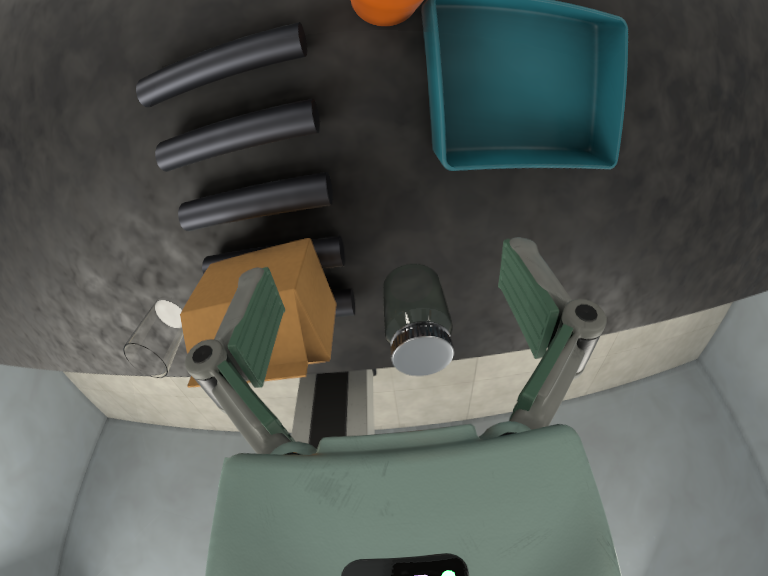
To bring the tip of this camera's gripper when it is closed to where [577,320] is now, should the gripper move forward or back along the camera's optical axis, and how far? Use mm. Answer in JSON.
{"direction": "back", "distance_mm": 50}

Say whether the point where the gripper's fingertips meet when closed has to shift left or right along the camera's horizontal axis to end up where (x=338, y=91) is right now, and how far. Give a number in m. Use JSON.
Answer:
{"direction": "left", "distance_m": 0.042}

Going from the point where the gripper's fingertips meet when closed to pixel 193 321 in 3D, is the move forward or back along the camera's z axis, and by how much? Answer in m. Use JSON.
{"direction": "forward", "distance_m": 0.118}

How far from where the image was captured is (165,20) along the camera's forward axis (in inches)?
7.28

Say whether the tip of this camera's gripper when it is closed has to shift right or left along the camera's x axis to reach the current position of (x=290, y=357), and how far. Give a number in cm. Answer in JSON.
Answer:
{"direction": "left", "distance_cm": 7.4}

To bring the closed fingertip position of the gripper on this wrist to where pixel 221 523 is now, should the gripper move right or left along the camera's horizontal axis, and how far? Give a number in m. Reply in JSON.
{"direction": "left", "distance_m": 0.030}

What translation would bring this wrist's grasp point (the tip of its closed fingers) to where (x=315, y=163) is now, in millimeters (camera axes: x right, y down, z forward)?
(-67, -114, 159)

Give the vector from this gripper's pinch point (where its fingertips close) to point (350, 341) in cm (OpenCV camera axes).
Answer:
(-4.8, 8.0, 31.2)

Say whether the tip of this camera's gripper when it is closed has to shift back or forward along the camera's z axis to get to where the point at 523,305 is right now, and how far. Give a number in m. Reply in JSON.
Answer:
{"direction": "back", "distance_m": 0.022}

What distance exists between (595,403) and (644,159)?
2.51 m

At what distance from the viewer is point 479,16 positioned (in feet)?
0.68

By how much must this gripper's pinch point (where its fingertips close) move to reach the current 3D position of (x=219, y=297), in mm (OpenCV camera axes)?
(-144, 14, 123)

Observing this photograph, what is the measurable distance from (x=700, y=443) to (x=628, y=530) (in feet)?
3.40

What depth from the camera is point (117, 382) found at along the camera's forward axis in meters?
1.93

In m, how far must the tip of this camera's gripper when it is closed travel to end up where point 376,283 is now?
0.25

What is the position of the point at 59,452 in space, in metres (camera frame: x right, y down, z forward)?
(-2.883, 1.461, 1.608)

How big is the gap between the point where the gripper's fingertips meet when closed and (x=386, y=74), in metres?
0.21

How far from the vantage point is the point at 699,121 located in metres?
0.24

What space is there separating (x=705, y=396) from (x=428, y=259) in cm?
334.5

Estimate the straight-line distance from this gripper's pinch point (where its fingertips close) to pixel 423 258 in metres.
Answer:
0.24
